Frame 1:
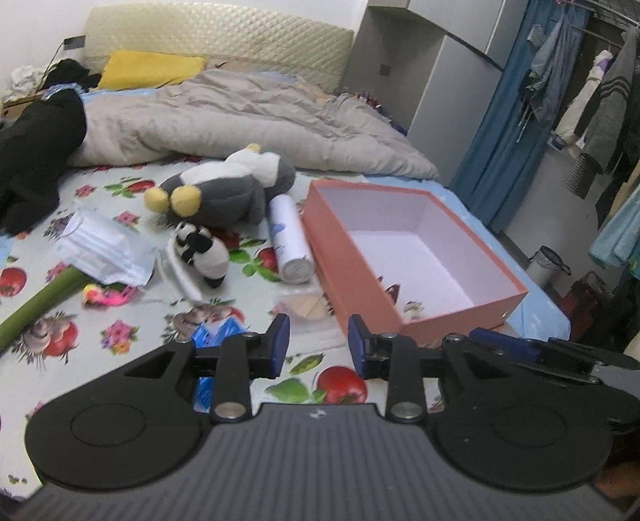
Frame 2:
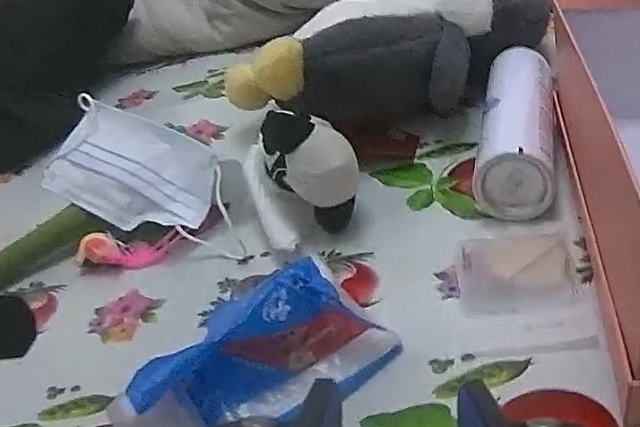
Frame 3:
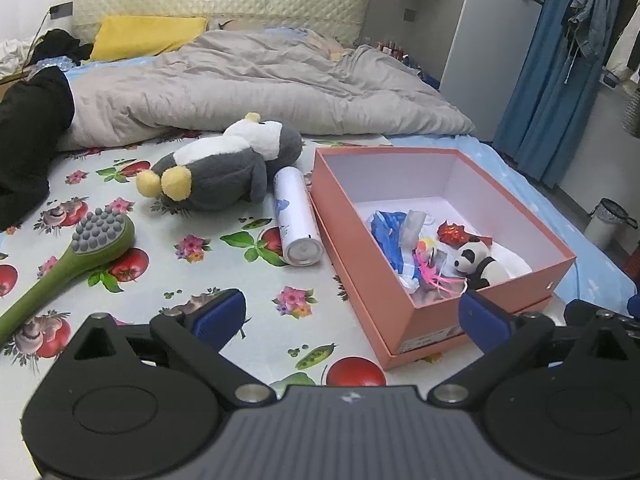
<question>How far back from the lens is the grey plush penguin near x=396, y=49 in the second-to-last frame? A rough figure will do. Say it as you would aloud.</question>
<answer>Fifty-three centimetres.</answer>
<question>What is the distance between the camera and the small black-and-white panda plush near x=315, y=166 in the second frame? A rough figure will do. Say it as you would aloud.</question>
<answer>Forty-six centimetres.</answer>
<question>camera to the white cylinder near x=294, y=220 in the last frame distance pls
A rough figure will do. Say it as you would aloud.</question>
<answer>Fifty centimetres.</answer>
